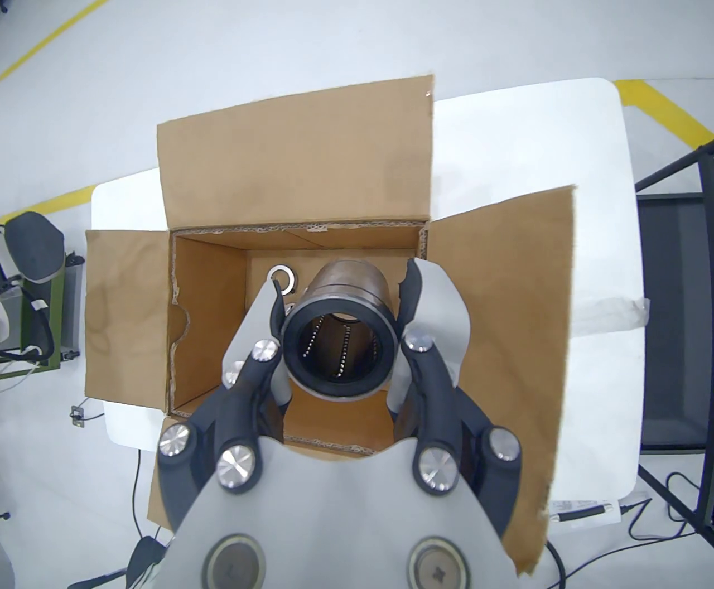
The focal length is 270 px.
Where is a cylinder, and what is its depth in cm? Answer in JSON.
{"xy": [326, 336], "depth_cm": 12.6}
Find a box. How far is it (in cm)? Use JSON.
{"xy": [303, 180], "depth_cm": 25.6}
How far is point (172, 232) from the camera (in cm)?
31.6
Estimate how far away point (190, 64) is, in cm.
126.1
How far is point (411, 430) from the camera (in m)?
0.073
